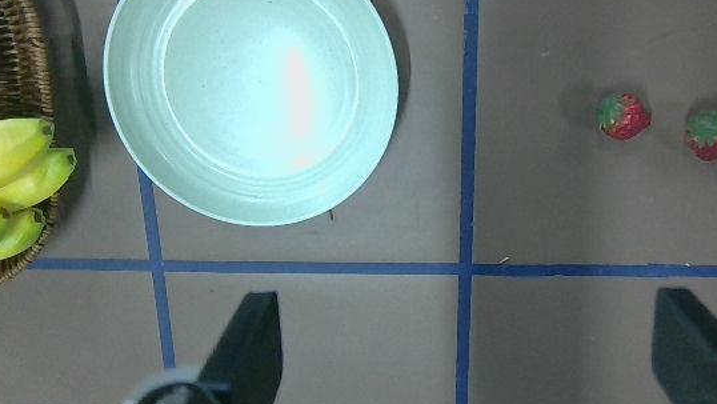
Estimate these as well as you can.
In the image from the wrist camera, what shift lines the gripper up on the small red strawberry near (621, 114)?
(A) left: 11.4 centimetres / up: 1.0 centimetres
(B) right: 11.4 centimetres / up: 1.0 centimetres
B
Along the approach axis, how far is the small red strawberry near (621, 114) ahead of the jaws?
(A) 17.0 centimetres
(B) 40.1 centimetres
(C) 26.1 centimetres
C
